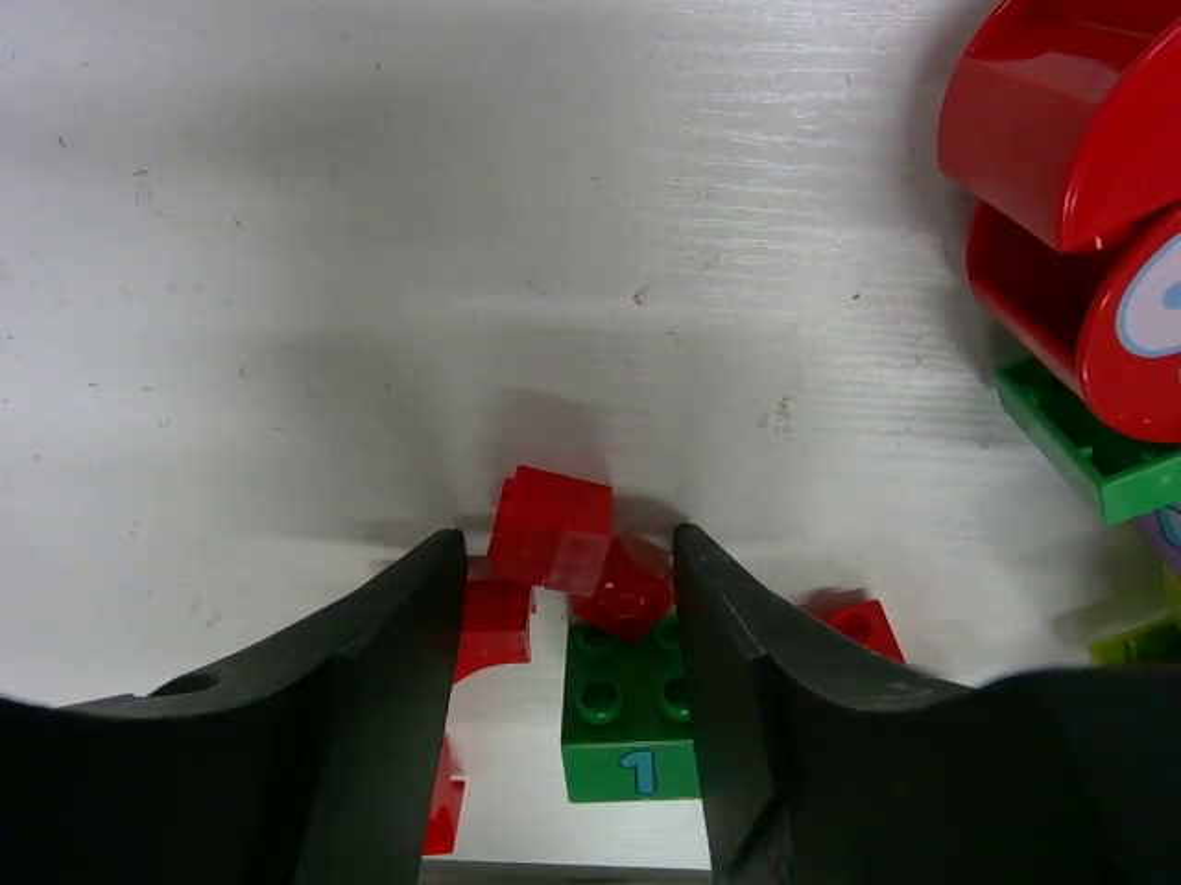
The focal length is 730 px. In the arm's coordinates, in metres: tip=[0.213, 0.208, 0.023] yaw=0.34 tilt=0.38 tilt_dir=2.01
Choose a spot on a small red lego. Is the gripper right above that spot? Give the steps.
Small red lego: pixel (633, 594)
Where the gripper would land: (568, 541)
Gap right in the picture: about 0.014 m
Gap up in the picture: about -0.008 m
Picture right, in the arm's axes = (cos(yaw), sin(yaw)) = (cos(0.34), sin(0.34)) = (0.943, 0.333)
Picture up, in the arm's axes = (-sin(yaw), cos(yaw)) = (-0.333, 0.943)
Move = gap right * picture right + gap up * picture up = 0.014 * (0.943, 0.333) + (-0.008) * (-0.333, 0.943) = (0.016, -0.003) m
Goal = tip + move = (0.213, 0.208) + (0.016, -0.003) = (0.229, 0.205) m
Length of the move = sqrt(0.016^2 + (-0.003)^2) = 0.016 m
Lined up (within 0.02 m)? 0.016 < 0.02, so yes
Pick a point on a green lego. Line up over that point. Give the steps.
Green lego: pixel (624, 705)
Where the gripper would land: (568, 541)
Gap right in the picture: about 0.013 m
Gap up in the picture: about -0.025 m
Picture right, in the arm's axes = (cos(yaw), sin(yaw)) = (cos(0.34), sin(0.34)) = (0.943, 0.333)
Picture up, in the arm's axes = (-sin(yaw), cos(yaw)) = (-0.333, 0.943)
Move = gap right * picture right + gap up * picture up = 0.013 * (0.943, 0.333) + (-0.025) * (-0.333, 0.943) = (0.021, -0.019) m
Goal = tip + move = (0.213, 0.208) + (0.021, -0.019) = (0.234, 0.189) m
Length of the move = sqrt(0.021^2 + (-0.019)^2) = 0.028 m
Lined up already (within 0.02 m)? 0.028 >= 0.02, so no
